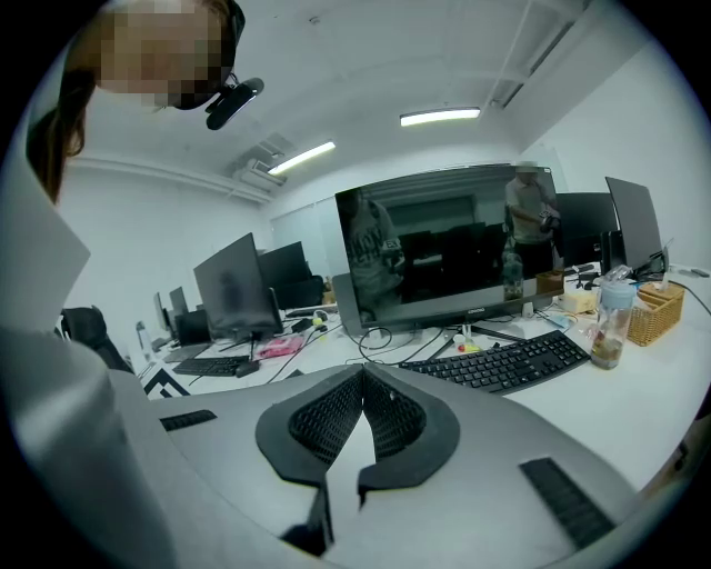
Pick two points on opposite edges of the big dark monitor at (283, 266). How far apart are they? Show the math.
Physical size ≈ 21.5 cm
Endpoints: (279, 249), (289, 284)
Size in the image = √((289 - 279)² + (284 - 249)²) = 36 px
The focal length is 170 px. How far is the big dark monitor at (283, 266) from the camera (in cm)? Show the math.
Depth = focal length · physical size / size in the image = 170 · 21.5 / 36 = 101.5 cm
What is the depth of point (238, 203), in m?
3.026
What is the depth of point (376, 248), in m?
0.403
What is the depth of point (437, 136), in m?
2.350
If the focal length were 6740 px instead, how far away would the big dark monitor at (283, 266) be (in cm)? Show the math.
Depth = focal length · physical size / size in the image = 6740 · 21.5 / 36 = 4025.3 cm
